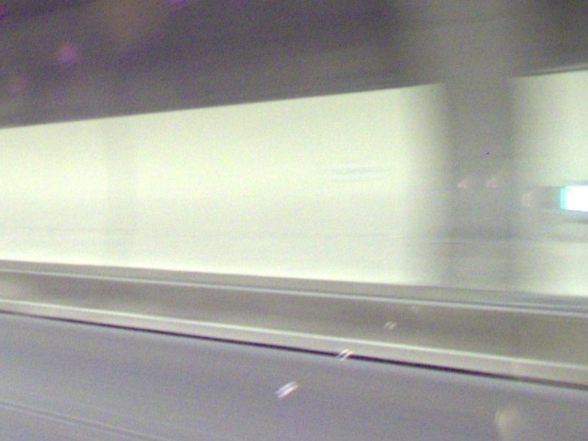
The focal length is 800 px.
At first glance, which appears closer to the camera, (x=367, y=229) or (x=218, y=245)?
(x=367, y=229)

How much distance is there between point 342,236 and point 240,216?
6.52 feet

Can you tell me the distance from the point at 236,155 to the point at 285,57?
2.06 metres

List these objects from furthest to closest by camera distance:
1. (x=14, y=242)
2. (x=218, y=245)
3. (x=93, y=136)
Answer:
(x=14, y=242), (x=93, y=136), (x=218, y=245)

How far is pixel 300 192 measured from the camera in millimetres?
13930

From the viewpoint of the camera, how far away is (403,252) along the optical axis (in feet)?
42.5

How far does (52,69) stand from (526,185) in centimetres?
918

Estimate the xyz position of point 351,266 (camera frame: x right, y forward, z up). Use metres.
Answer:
(0.86, 13.31, -0.71)

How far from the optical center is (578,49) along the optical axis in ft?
38.0

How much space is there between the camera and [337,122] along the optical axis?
13455mm

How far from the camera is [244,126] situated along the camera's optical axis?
14.3 metres

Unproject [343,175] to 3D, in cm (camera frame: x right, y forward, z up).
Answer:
(77, 1355, 73)

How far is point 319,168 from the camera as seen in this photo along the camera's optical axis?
13.8 meters

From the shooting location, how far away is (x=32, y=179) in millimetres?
17115

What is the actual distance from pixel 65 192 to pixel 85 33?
3566 millimetres

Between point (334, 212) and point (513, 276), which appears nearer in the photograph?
point (513, 276)

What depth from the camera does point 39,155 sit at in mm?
16904

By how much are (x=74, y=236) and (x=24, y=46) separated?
4006mm

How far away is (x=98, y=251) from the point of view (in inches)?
628

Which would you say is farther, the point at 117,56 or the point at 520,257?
the point at 117,56

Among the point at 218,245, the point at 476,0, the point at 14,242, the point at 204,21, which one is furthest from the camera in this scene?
the point at 14,242

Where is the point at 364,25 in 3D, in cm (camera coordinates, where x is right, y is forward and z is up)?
(103, 1257, 289)

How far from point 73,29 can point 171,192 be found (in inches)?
142
